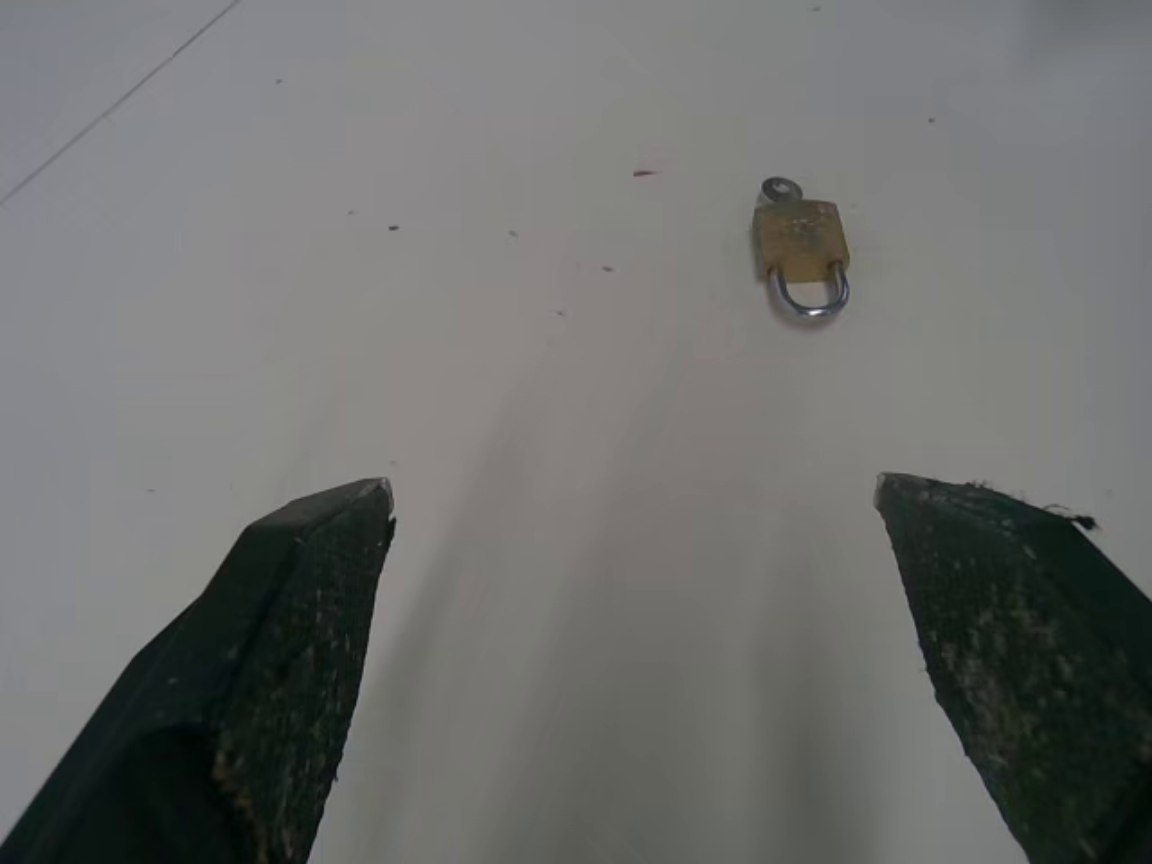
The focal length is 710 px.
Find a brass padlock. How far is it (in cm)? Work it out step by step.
Position in the image: (798, 233)
Edges: (762, 257), (845, 236)
Size in pixels = √((845 − 762)² + (257 − 236)²) = 86 px
Real size ≈ 2.3 cm
Depth = focal length × real size ÷ size in pixels = 710 × 2.3 ÷ 86 = 19.0 cm
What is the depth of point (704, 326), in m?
0.194
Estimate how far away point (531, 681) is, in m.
0.151
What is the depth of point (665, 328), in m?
0.195
